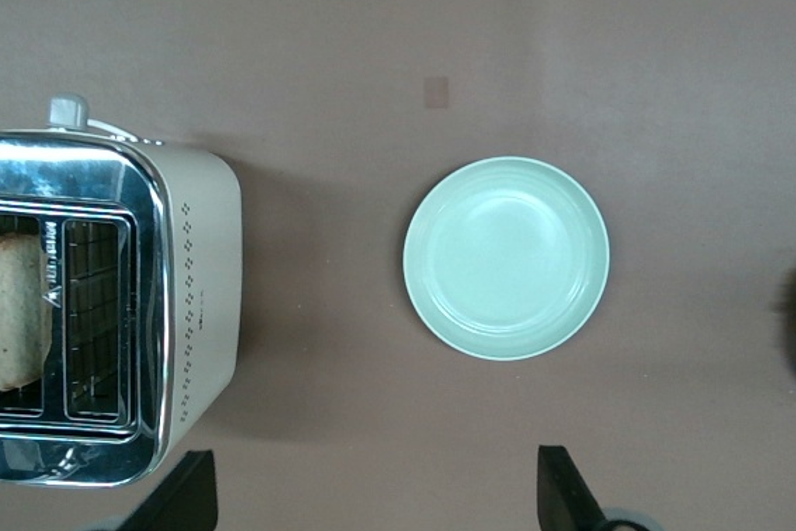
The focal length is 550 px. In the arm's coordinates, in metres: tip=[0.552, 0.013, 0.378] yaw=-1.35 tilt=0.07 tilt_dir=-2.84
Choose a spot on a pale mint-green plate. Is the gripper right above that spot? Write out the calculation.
Pale mint-green plate: pixel (508, 245)
Where the gripper would land: (402, 256)
Offset right in the picture ≈ 0.105 m
Offset up in the picture ≈ 0.010 m
Picture right, in the arm's axes = (cos(yaw), sin(yaw)) = (cos(-1.35), sin(-1.35)) = (0.219, -0.976)
Picture up, in the arm's axes = (-sin(yaw), cos(yaw)) = (0.976, 0.219)
Move = offset right · picture right + offset up · picture up = 0.105 · (0.219, -0.976) + 0.010 · (0.976, 0.219) = (0.033, -0.100) m
Goal = tip + move = (0.552, 0.013) + (0.033, -0.100) = (0.585, -0.087) m
Length of the move = √(0.033² + (-0.100)²) = 0.105 m
Lined up (within 0.02 m)? 0.105 ≥ 0.02, so no
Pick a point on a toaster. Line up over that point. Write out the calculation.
Toaster: pixel (136, 217)
Where the gripper would land: (402, 256)
Offset right in the picture ≈ -0.169 m
Offset up in the picture ≈ 0.059 m
Picture right, in the arm's axes = (cos(yaw), sin(yaw)) = (cos(-1.35), sin(-1.35)) = (0.219, -0.976)
Picture up, in the arm's axes = (-sin(yaw), cos(yaw)) = (0.976, 0.219)
Move = offset right · picture right + offset up · picture up = -0.169 · (0.219, -0.976) + 0.059 · (0.976, 0.219) = (0.021, 0.178) m
Goal = tip + move = (0.552, 0.013) + (0.021, 0.178) = (0.573, 0.191) m
Length of the move = √(0.021² + 0.178²) = 0.179 m
Lined up to begin with (within 0.02 m)? 0.179 ≥ 0.02, so no
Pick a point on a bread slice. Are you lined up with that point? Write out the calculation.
Bread slice: pixel (6, 312)
Where the gripper would land: (402, 256)
Offset right in the picture ≈ -0.258 m
Offset up in the picture ≈ -0.002 m
Picture right, in the arm's axes = (cos(yaw), sin(yaw)) = (cos(-1.35), sin(-1.35)) = (0.219, -0.976)
Picture up, in the arm's axes = (-sin(yaw), cos(yaw)) = (0.976, 0.219)
Move = offset right · picture right + offset up · picture up = -0.258 · (0.219, -0.976) + (-0.002) · (0.976, 0.219) = (-0.058, 0.251) m
Goal = tip + move = (0.552, 0.013) + (-0.058, 0.251) = (0.494, 0.264) m
Length of the move = √((-0.058)² + 0.251²) = 0.258 m
Lined up (within 0.02 m)? 0.258 ≥ 0.02, so no
